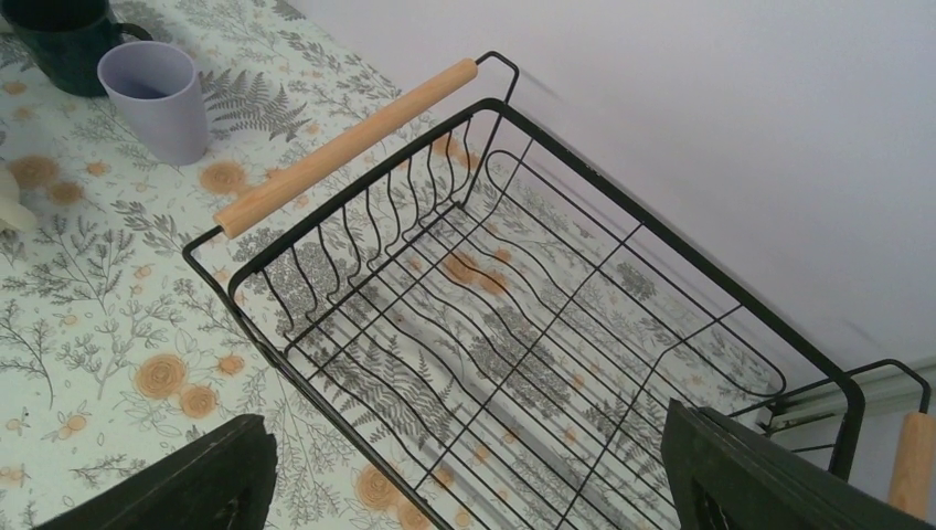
Query: I'm about to grab the lavender tumbler. How wide is it (millimeters)? Roughly is fine.
Result: 78 mm
Query: Length of the straight line joining the lavender tumbler at 147,72 and the dish rack at 501,311 (millimeters)? Roughly is fine.
Result: 434 mm
Query: Work out how far the lavender tumbler is from the camera's viewpoint. I need it in millimeters. Roughly is fine.
Result: 464 mm
Query: What's the depth to the dark green mug (millimeters)? Roughly is fine.
Result: 465 mm
